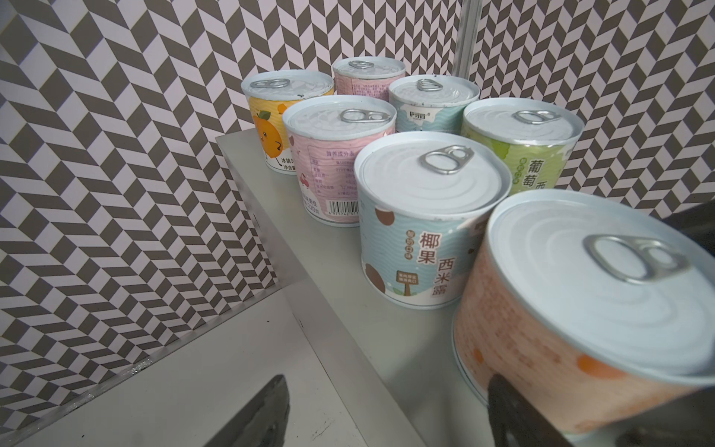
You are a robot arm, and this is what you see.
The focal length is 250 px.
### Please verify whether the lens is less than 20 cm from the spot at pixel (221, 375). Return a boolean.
False

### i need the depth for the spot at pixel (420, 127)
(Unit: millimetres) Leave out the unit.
201

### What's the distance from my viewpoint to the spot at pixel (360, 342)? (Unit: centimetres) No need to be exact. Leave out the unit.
13

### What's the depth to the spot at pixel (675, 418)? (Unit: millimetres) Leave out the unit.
84

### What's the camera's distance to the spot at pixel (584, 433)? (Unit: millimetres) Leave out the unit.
96

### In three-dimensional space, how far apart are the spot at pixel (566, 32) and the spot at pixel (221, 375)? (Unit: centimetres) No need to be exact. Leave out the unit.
88

